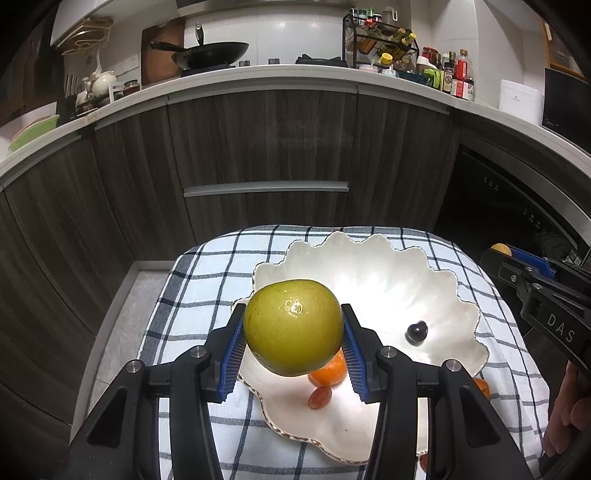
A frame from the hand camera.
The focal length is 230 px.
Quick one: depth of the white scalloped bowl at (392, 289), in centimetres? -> ~29.9 centimetres
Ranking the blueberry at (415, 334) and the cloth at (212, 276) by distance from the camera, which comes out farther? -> the cloth
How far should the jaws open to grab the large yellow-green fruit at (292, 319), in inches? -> ~1.6 inches
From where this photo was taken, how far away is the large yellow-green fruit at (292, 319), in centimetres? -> ~8.5 centimetres
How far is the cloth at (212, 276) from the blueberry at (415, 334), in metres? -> ~0.299 metres
